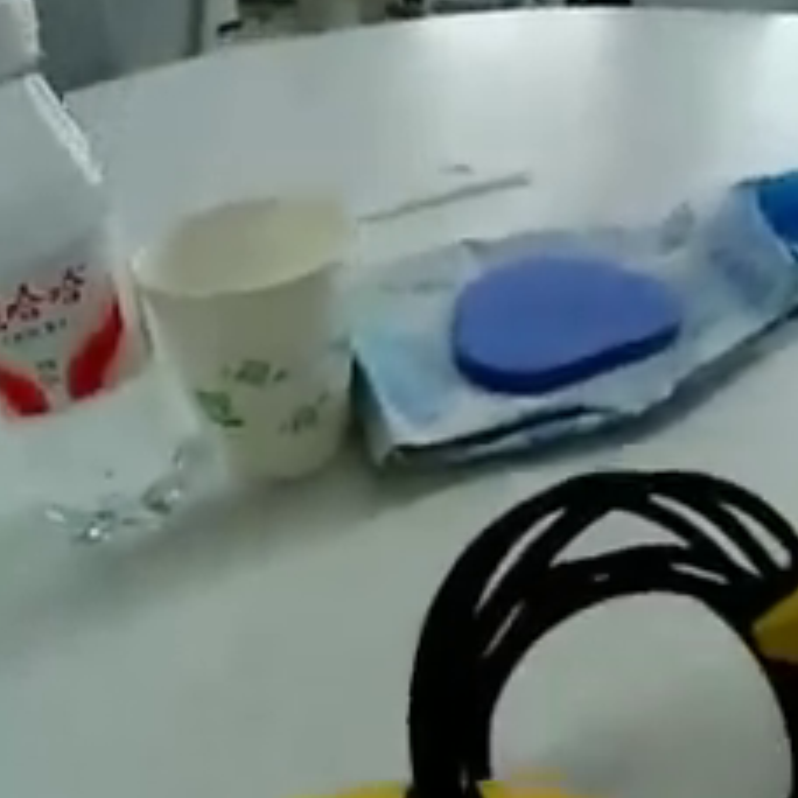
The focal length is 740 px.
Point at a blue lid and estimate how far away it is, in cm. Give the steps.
Location: (547, 320)
Edges: (453, 325), (680, 325)
Size in the image = 680 − 453 = 227 px
Real size ≈ 9.8 cm
Depth = focal length × real size ÷ size in the image = 740 × 9.8 ÷ 227 = 31.9 cm
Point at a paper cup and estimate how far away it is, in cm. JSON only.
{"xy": [257, 397], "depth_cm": 23.3}
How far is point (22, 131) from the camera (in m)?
0.158
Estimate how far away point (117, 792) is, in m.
0.176
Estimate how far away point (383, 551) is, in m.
0.237
